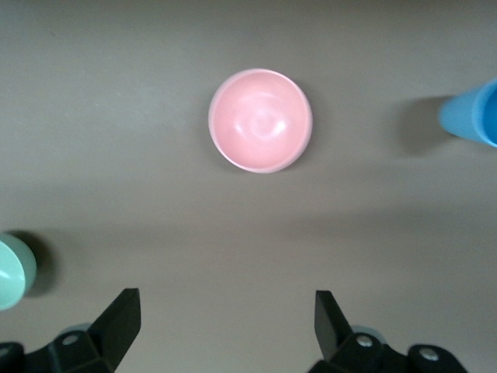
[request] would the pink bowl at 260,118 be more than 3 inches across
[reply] Yes.
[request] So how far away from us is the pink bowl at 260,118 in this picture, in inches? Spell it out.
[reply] Seventeen inches.
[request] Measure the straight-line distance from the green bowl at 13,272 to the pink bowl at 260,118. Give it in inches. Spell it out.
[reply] Twenty-one inches.
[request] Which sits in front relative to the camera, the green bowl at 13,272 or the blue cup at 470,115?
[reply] The blue cup.
